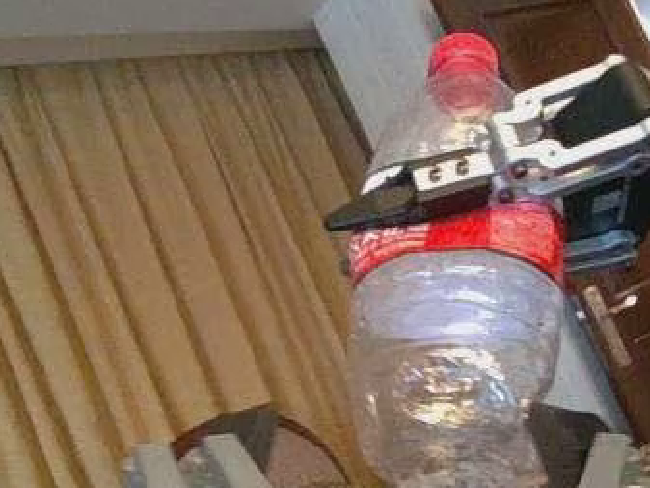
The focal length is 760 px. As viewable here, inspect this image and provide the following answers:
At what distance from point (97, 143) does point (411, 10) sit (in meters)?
1.112

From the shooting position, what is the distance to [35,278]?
2261 mm

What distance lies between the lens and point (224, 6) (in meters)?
2.452

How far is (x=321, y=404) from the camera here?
2672mm

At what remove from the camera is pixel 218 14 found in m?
2.483

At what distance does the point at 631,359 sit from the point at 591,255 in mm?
1962

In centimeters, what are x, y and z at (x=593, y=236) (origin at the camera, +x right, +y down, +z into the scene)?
(11.1, -0.3, 30.8)

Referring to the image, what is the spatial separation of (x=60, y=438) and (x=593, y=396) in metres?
1.512

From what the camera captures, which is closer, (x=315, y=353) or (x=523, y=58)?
(x=523, y=58)

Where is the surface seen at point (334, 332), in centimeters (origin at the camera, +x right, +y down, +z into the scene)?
(3.7, 31.5, 269.8)

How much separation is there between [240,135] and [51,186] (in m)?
0.752

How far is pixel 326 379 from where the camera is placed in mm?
2724

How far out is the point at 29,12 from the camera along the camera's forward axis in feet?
6.852

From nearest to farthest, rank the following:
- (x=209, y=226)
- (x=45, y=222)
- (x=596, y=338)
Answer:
(x=596, y=338) < (x=45, y=222) < (x=209, y=226)

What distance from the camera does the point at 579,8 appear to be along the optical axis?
2.501 m

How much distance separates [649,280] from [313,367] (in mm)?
1173

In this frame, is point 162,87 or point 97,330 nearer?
point 97,330

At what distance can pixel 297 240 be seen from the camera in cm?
284.8

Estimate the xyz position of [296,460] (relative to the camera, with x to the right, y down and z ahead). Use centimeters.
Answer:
(-6.5, 49.9, 175.6)

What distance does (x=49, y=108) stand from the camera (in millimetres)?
2502

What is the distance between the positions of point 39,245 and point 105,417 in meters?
0.551

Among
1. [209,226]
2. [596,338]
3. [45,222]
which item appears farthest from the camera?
[209,226]
